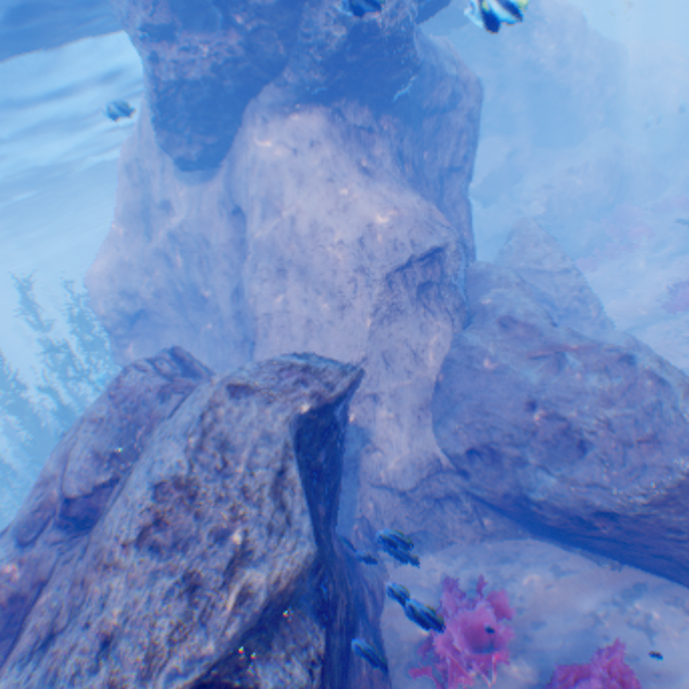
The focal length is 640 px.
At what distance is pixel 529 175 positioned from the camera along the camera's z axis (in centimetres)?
2550

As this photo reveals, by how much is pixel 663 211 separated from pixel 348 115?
60.5 feet

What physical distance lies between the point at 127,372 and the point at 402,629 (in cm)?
474

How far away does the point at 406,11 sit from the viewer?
10.8 meters

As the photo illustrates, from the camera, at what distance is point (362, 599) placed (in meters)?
8.51

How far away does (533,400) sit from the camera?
29.5 feet

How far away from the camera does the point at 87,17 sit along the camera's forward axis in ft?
49.2

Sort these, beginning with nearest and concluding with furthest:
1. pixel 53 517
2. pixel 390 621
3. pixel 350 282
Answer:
pixel 53 517, pixel 390 621, pixel 350 282

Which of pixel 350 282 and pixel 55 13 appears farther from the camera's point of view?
pixel 55 13

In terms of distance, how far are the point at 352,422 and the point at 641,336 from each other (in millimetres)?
10340

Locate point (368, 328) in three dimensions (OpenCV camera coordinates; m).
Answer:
(0.43, -0.32, 10.69)

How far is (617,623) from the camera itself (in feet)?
25.9

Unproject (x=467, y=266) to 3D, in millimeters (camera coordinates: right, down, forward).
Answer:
(2481, -1620, 12609)

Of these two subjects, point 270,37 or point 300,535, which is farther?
point 270,37

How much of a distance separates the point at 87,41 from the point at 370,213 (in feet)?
34.8

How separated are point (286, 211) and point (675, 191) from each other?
2183 cm

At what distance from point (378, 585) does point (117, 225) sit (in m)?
11.5

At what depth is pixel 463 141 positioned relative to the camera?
14.6 metres

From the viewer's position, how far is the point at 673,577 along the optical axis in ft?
27.7

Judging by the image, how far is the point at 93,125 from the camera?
24.8 metres

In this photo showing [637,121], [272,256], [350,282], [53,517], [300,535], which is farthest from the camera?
[637,121]

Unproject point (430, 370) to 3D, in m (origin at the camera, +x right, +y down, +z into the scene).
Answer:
(1.43, 0.37, 10.45)

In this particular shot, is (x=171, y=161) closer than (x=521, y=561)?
No
